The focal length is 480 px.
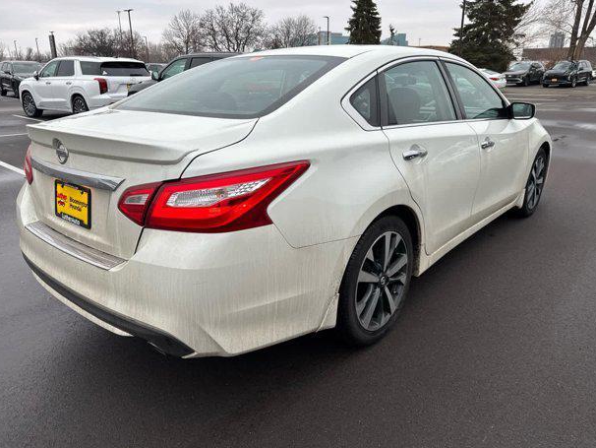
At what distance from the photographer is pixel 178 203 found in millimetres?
1824

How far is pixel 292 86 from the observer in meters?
2.44

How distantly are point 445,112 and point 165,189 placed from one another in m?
2.08

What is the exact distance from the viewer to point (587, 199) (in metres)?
5.71

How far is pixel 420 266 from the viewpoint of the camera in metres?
2.95

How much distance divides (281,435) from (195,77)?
220cm

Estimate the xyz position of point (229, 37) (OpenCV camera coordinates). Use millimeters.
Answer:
(-8630, -23489, 60314)

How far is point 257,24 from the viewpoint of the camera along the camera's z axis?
6073 centimetres

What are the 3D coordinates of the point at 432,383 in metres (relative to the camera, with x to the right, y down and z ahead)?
(0.67, 0.80, 2.40)

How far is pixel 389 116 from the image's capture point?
8.68 feet

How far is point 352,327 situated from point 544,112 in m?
16.4

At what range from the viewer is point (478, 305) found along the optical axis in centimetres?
317

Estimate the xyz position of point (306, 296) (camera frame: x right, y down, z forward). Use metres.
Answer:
(0.04, 0.32, 2.12)

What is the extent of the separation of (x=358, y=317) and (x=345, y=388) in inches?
14.4

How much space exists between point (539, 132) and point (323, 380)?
3544 millimetres

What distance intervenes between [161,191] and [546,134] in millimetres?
4297

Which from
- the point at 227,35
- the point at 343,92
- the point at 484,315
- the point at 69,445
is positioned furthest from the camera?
the point at 227,35

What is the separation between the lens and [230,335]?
6.38 ft

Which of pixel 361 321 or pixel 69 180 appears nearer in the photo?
pixel 69 180

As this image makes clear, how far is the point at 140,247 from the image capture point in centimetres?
190

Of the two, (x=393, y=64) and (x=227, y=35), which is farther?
(x=227, y=35)

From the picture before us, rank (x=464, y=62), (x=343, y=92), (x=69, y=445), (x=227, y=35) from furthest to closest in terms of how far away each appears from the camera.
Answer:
1. (x=227, y=35)
2. (x=464, y=62)
3. (x=343, y=92)
4. (x=69, y=445)

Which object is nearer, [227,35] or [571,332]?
[571,332]
